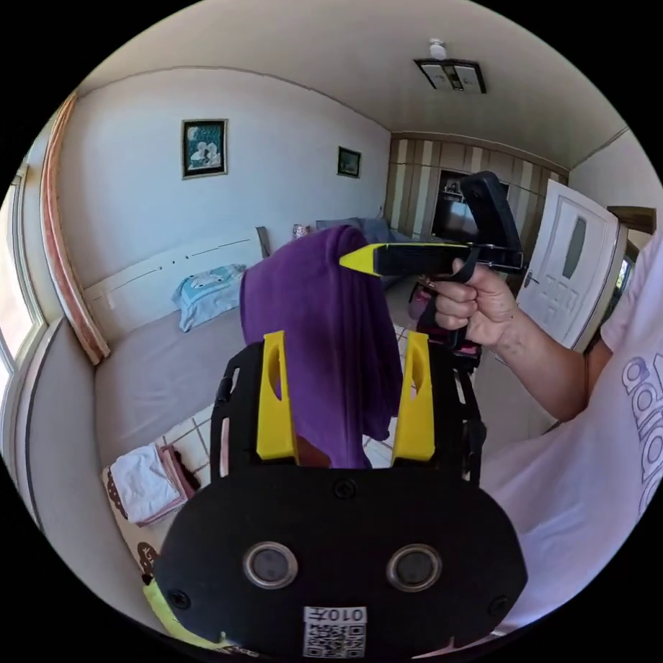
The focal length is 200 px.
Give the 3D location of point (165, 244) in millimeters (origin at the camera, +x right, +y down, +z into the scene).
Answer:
(-1649, -862, 1496)

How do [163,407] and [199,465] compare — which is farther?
[163,407]

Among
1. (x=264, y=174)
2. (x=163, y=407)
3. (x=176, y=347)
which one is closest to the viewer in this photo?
(x=163, y=407)

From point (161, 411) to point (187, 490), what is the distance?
1.816 feet

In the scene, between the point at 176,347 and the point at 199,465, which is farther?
the point at 176,347

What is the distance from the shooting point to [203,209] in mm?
1647

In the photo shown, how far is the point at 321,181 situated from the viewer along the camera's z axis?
2571mm

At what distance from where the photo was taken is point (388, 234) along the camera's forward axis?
3881 millimetres

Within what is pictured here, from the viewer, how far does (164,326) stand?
1.548m

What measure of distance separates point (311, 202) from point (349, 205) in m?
0.925

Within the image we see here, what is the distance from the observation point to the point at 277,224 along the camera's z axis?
237.8cm

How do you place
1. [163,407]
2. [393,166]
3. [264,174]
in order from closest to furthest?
[163,407] → [264,174] → [393,166]

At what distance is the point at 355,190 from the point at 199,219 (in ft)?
8.928

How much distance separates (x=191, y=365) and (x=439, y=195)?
199.94 inches

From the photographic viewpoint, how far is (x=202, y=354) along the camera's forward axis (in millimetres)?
1331

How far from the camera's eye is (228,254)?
2.057m

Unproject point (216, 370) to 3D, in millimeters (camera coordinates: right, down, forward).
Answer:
(-775, 261, 1224)

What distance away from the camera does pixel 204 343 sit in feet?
4.659

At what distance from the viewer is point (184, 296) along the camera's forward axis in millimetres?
1669

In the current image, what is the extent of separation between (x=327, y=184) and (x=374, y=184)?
1391 mm

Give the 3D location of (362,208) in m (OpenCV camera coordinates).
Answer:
(0.578, -2.367, 3.464)

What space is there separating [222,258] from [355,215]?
8.378 ft

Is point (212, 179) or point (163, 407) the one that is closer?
point (163, 407)
